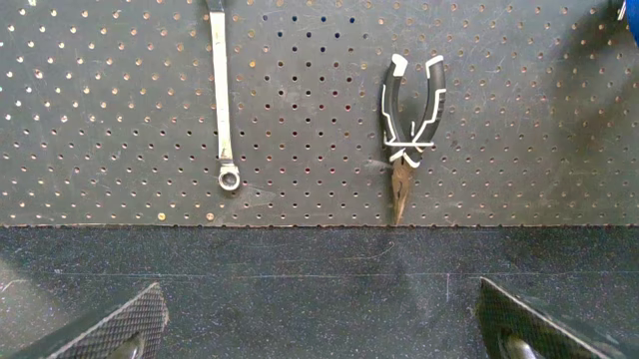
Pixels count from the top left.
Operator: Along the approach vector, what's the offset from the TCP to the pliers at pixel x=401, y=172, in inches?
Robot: 9.1 in
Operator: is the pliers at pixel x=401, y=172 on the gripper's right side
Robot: Yes
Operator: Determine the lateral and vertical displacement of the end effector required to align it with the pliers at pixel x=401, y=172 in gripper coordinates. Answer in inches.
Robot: Right 3.0 in; down 2.5 in
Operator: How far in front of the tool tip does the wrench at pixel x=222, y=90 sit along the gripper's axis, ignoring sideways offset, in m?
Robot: 0.227 m
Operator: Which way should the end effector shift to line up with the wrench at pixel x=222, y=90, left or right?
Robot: Left
